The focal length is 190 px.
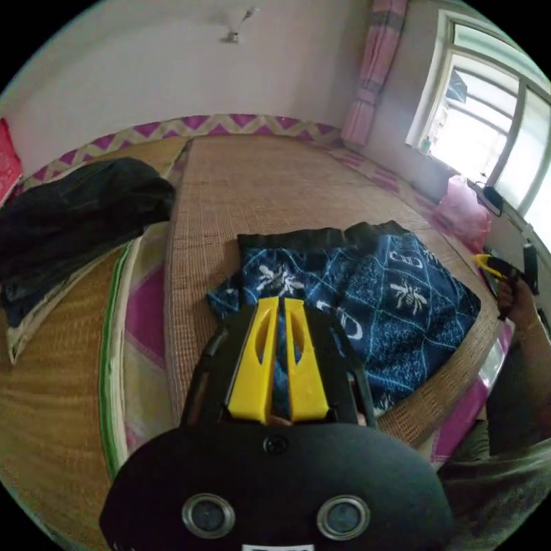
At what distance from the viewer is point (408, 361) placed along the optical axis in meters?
0.265

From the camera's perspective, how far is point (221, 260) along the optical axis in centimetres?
37.3

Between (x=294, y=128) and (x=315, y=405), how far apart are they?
2.231m

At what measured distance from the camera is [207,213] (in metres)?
0.479

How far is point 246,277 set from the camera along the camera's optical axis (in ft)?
1.050

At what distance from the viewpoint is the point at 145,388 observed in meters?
0.208

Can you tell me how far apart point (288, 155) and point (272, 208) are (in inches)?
29.75

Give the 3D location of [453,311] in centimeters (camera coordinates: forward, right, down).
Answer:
(33.5, 43.1, 7.3)

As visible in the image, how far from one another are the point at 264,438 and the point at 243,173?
0.834 meters

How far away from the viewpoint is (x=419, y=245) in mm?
487

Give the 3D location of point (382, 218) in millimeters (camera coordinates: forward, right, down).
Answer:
(618, 384, -215)

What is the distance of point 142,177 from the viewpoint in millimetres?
286

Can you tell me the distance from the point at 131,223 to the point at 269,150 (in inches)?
42.77

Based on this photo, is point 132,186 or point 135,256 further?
point 135,256

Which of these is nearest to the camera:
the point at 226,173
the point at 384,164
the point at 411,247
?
the point at 411,247

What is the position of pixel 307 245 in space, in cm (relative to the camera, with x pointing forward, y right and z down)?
(41.8, 7.1, -6.8)

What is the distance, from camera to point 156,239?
0.406m

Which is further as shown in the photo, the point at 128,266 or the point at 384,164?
the point at 384,164

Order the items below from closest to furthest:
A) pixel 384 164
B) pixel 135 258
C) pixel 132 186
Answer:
pixel 132 186
pixel 135 258
pixel 384 164

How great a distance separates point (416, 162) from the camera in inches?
47.44

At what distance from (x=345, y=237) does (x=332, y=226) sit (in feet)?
0.220

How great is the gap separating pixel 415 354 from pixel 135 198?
58.0 cm
